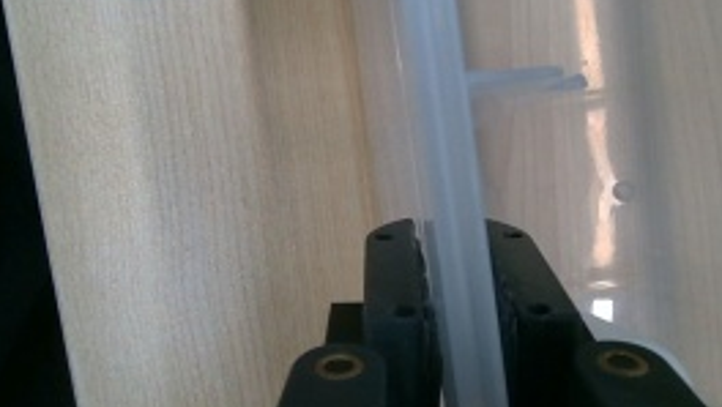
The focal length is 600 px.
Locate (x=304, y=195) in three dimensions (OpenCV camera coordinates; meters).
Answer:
(-0.015, -0.002, 0.161)

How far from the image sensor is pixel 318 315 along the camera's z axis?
0.532 feet

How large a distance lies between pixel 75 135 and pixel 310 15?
0.068 meters

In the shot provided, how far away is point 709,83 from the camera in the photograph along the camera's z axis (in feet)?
0.549

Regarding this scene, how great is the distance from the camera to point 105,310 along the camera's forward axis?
6.24 inches

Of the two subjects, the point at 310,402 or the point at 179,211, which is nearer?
the point at 310,402

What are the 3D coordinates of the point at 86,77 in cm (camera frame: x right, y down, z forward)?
(-7.0, -3.2, 15.7)

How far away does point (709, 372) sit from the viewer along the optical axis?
6.73 inches

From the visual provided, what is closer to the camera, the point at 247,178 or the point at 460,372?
the point at 460,372

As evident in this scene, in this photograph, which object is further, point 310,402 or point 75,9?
point 75,9

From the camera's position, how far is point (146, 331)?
0.159 m

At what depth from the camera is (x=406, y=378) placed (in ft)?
0.248

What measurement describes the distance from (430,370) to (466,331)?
0.037ft

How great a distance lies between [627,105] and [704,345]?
76 millimetres

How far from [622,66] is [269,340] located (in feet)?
0.409

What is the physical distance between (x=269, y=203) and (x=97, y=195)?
4.4 centimetres

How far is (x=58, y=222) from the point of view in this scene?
0.157 m

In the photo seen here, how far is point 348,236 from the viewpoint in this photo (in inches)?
6.39

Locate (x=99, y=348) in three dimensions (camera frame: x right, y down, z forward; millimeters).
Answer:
(-69, 38, 158)

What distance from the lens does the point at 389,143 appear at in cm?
16.2

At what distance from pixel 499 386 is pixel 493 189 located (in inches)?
3.95
